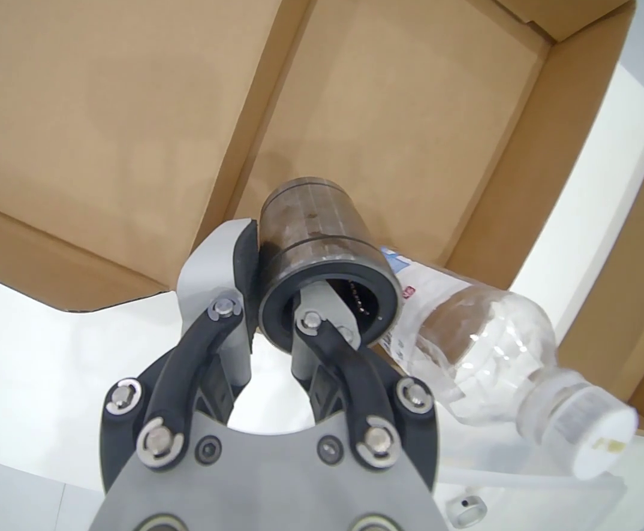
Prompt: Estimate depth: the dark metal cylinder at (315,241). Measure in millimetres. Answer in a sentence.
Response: The dark metal cylinder at (315,241) has a depth from the camera of 110 mm.

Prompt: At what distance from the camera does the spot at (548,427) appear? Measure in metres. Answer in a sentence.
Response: The depth of the spot at (548,427) is 0.101 m.

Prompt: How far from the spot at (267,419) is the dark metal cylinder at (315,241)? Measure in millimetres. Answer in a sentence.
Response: The distance from the dark metal cylinder at (315,241) to the spot at (267,419) is 244 mm.

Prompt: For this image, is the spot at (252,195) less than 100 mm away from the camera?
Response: No

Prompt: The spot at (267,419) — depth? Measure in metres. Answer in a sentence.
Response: The distance between the lens and the spot at (267,419) is 0.285 m.

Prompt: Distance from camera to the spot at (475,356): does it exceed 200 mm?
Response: No

